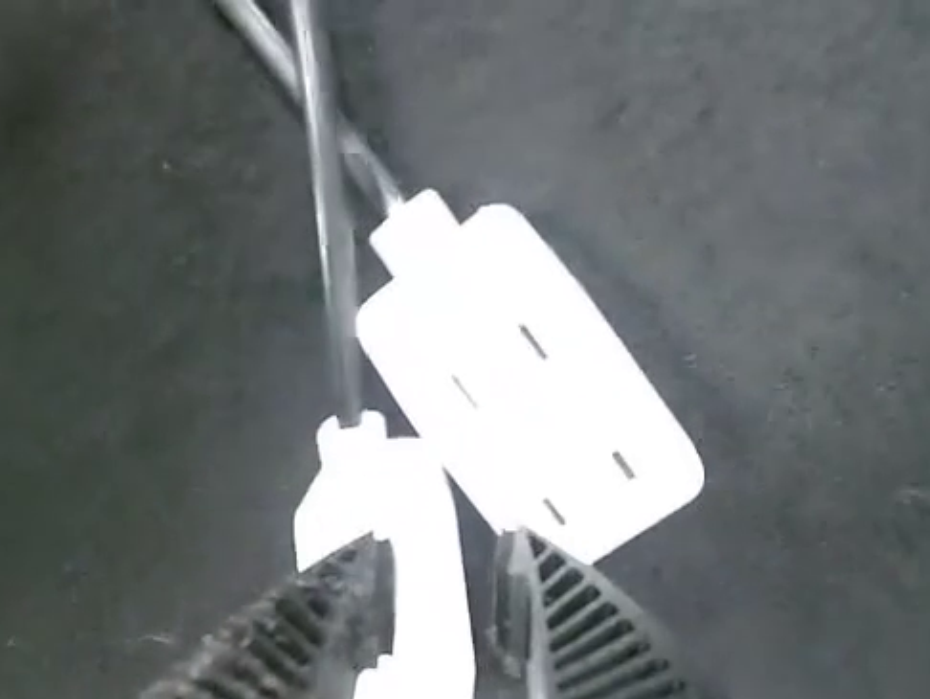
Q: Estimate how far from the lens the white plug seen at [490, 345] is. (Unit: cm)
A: The white plug seen at [490, 345] sits 13.4 centimeters from the camera.
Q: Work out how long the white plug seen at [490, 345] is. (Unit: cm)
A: The maximum extent of the white plug seen at [490, 345] is roughly 6.4 centimeters.
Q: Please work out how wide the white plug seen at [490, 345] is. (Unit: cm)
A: From the image, the width of the white plug seen at [490, 345] is estimated at 3.4 centimeters.
